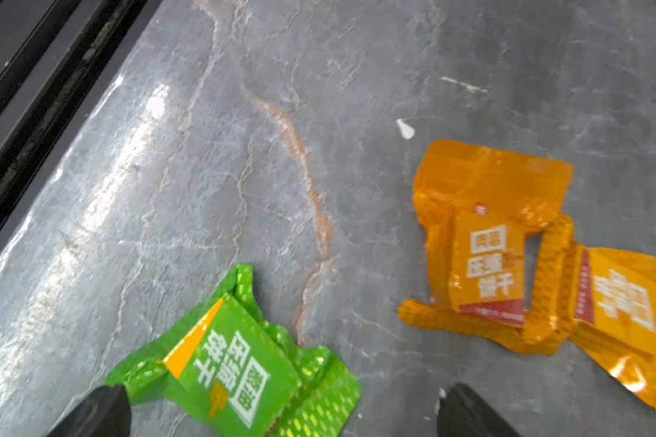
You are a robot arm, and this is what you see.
From fingertips to the green packet, what's the distance? Use inches.
=> About 1.9 inches.
